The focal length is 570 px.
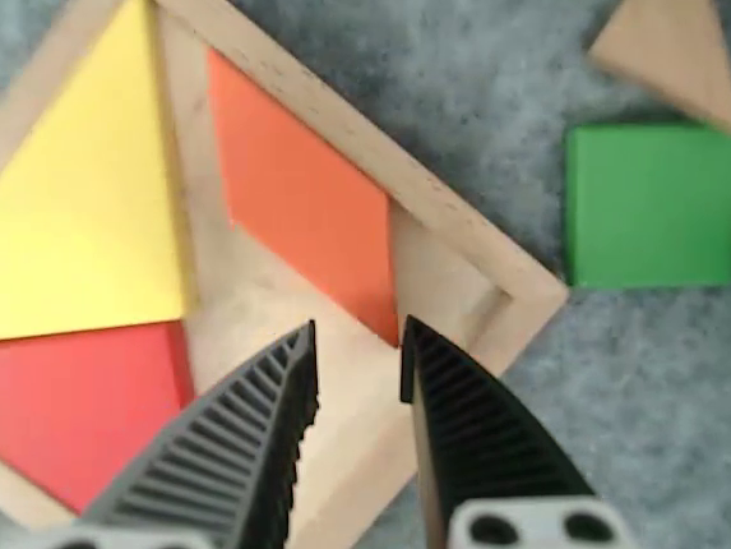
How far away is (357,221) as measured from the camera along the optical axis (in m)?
0.11

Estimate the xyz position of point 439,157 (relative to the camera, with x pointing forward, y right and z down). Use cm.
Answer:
(11.8, 1.5, -2.4)

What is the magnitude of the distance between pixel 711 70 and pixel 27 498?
0.540 ft

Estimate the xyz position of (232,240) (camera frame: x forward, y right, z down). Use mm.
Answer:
(118, -27, -7)

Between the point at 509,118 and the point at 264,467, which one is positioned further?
the point at 509,118

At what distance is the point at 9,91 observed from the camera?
0.369ft

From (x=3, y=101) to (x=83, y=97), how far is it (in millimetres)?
15

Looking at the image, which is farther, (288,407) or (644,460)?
(644,460)

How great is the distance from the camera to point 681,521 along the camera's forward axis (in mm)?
124

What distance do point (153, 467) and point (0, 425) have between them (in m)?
0.06

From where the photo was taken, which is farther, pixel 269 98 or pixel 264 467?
pixel 269 98

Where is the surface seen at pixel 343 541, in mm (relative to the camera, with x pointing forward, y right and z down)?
(127, -5, 59)

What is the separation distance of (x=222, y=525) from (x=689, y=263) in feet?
0.33

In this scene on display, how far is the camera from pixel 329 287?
0.370ft

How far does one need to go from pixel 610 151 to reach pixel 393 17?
0.163ft

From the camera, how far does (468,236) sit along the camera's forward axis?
0.12 metres

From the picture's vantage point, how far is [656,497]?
12.3cm

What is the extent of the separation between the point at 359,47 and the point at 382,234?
0.04 meters

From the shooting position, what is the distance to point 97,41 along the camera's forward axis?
111mm

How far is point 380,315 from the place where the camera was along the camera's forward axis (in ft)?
0.37

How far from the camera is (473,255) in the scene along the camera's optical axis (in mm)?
117
